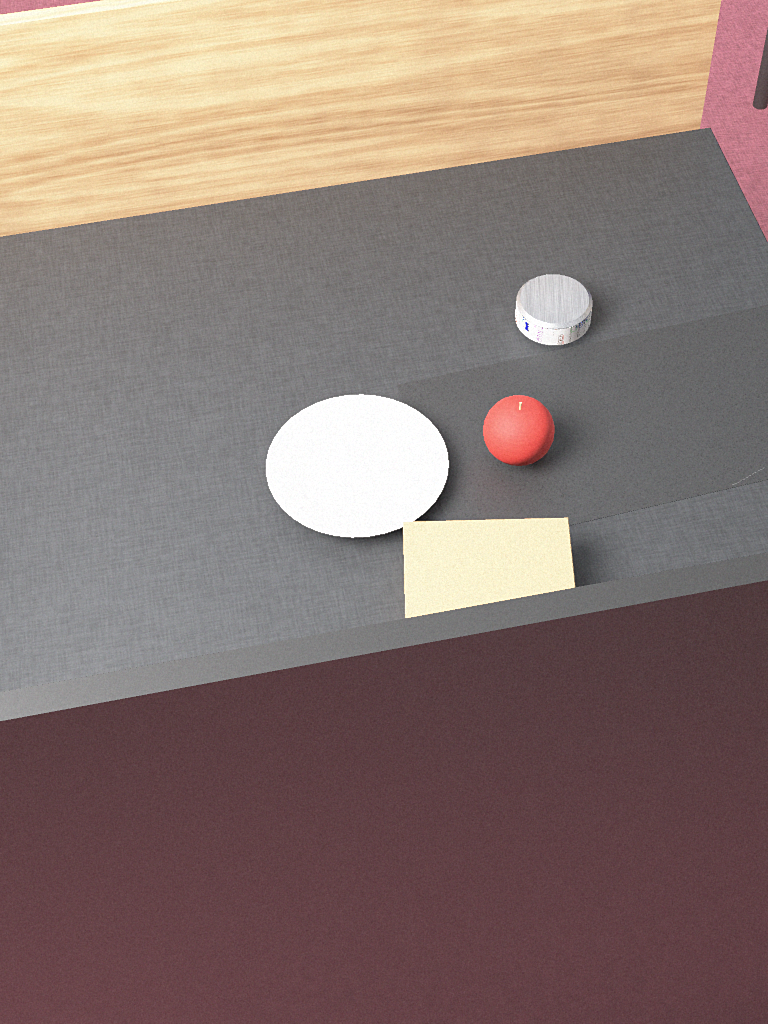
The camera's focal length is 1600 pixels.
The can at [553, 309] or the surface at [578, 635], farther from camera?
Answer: can at [553, 309]
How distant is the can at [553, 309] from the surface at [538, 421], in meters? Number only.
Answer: 0.19
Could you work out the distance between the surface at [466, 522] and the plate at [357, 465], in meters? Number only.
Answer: 0.16
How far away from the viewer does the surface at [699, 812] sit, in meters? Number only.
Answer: 1.23
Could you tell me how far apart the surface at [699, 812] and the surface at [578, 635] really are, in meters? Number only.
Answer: 0.31
